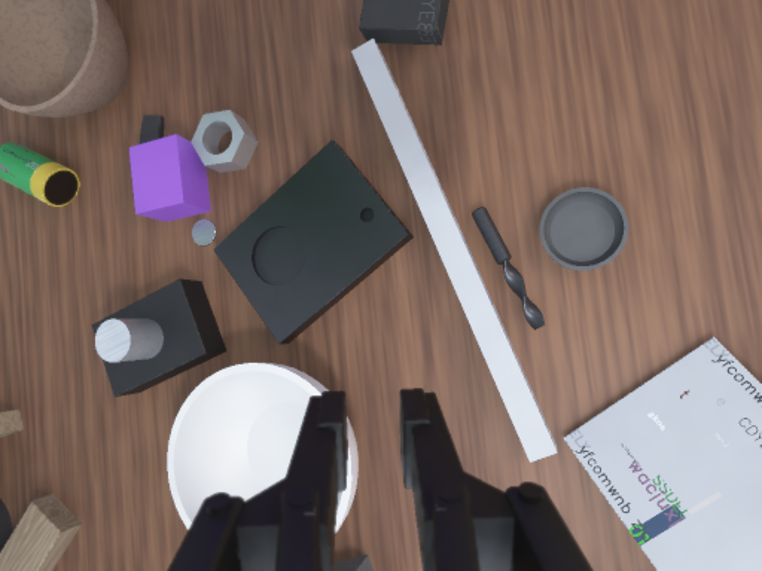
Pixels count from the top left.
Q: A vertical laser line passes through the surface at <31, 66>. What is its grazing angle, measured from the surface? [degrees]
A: 27
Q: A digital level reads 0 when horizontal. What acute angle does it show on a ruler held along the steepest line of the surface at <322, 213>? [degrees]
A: 0
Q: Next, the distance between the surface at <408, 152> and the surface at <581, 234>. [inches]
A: 4.8
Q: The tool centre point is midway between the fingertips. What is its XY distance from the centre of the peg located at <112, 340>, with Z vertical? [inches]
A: 9.2
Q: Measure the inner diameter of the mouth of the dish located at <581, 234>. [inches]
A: 1.8
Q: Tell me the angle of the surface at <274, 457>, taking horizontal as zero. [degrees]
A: 0
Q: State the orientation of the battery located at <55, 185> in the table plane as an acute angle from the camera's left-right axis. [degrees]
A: 25
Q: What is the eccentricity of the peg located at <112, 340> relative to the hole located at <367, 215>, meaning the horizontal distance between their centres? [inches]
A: 7.3
